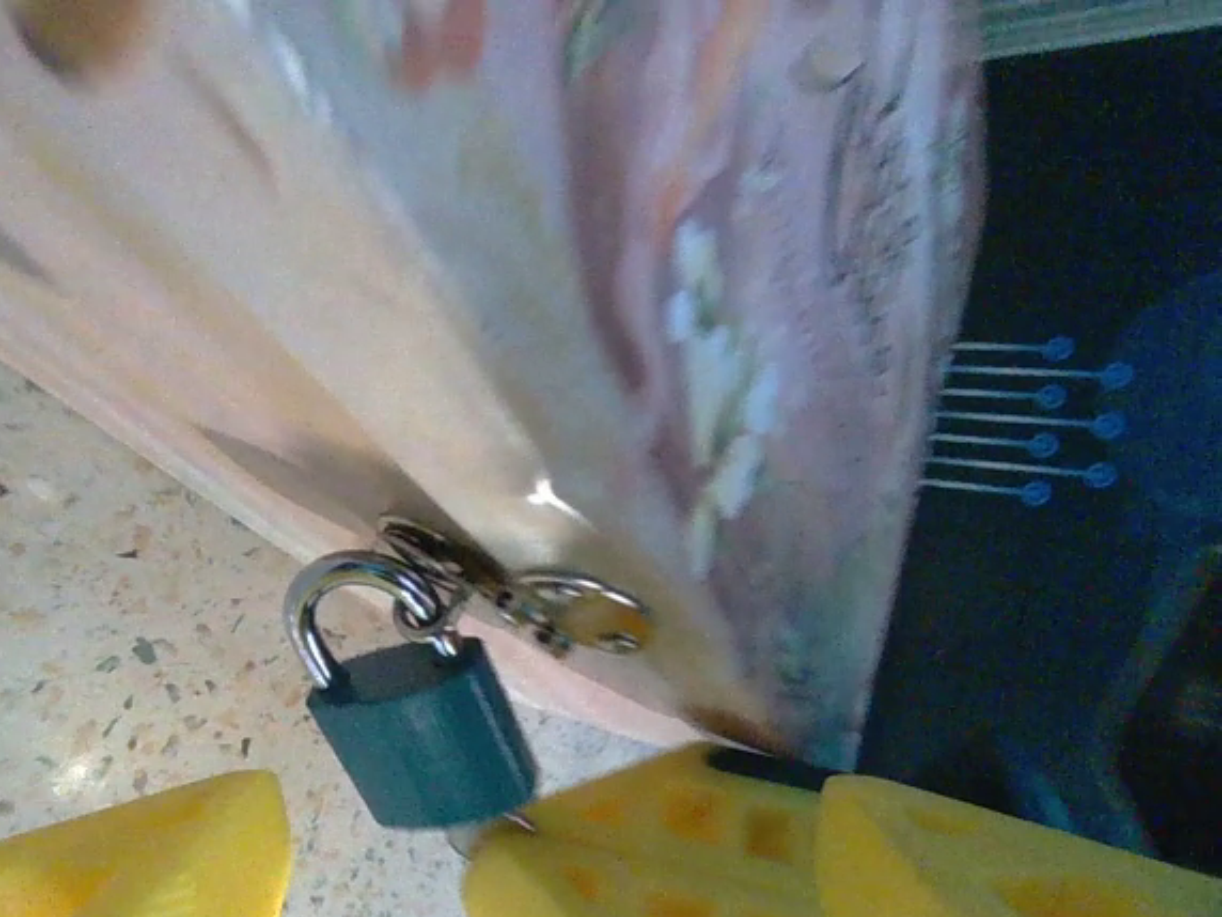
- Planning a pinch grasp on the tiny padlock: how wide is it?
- 25 mm
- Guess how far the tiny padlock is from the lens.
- 104 mm
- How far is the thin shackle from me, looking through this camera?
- 100 mm
